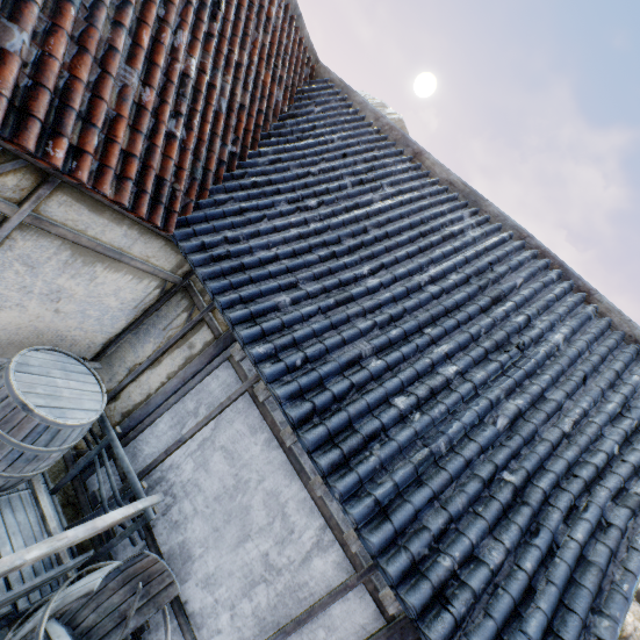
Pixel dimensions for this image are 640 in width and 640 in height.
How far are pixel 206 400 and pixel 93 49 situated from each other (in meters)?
3.23

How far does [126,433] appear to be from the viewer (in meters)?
4.31

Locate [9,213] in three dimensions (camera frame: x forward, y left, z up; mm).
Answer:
(2643, 2243, 779)

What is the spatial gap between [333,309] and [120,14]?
2.93 meters

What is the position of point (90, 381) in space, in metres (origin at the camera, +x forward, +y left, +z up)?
(3.93, 2.41, -0.64)

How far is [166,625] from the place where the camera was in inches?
132

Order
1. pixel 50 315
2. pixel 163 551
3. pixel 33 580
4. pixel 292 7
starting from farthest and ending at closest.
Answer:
pixel 292 7 > pixel 163 551 > pixel 50 315 > pixel 33 580

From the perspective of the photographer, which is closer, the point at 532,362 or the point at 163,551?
the point at 532,362

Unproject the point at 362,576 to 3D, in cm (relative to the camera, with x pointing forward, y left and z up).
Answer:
(325, -36, -215)

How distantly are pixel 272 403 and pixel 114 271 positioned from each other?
2064 mm

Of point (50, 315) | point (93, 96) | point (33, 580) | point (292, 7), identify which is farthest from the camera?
point (292, 7)

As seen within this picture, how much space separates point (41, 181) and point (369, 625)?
4311mm

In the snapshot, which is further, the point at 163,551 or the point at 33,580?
the point at 163,551

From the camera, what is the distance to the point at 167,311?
4.50 metres

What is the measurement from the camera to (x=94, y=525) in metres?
3.13

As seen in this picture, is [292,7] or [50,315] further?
[292,7]

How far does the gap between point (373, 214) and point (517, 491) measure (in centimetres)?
315

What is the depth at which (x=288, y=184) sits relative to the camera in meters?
4.48

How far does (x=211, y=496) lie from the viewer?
3.87 meters

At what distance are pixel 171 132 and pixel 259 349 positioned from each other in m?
2.21

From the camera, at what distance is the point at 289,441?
360 centimetres

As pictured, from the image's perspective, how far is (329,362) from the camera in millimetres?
3136

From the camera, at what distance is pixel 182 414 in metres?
4.16
